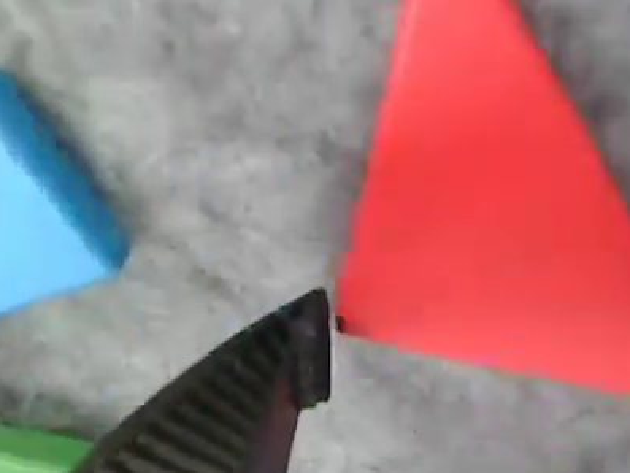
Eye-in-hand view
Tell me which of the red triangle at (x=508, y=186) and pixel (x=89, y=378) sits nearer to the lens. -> the red triangle at (x=508, y=186)
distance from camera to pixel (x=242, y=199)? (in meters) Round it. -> around 0.11 m
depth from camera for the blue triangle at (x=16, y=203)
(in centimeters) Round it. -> around 11 cm
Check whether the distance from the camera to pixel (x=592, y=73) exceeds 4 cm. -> yes
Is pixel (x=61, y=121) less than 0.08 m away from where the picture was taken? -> no
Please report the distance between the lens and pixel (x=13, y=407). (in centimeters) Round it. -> around 14 cm
